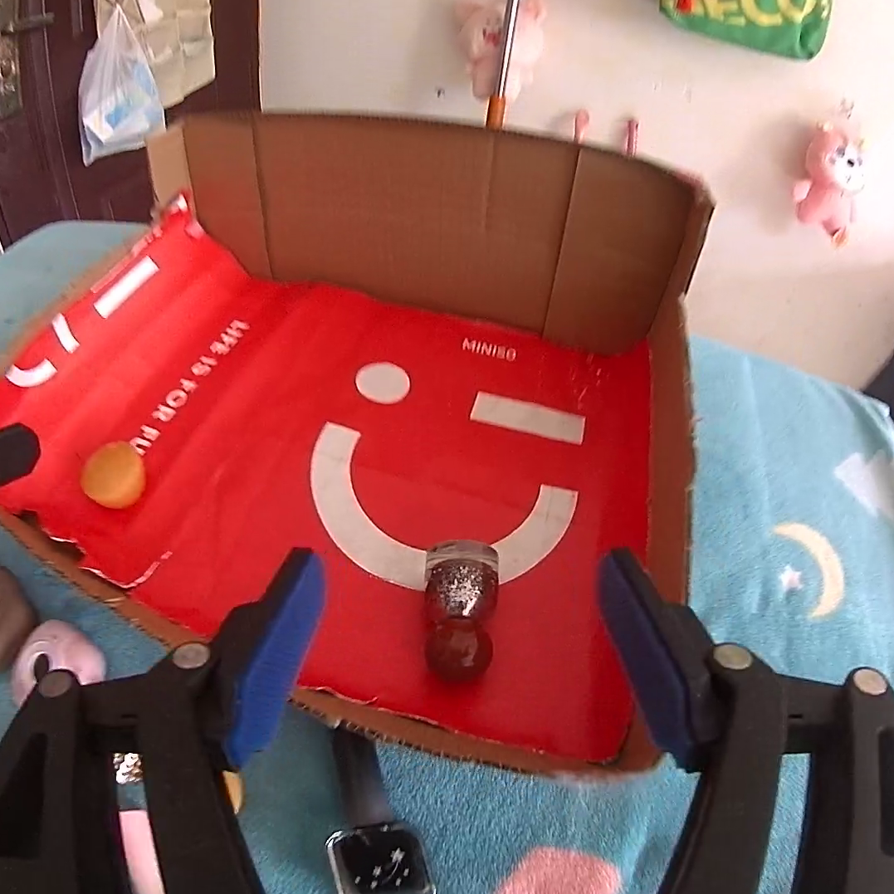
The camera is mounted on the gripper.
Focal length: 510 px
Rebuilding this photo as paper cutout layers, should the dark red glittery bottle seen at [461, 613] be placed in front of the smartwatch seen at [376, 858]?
No.

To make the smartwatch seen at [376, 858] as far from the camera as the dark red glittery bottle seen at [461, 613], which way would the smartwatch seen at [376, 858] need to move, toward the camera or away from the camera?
Away from the camera.

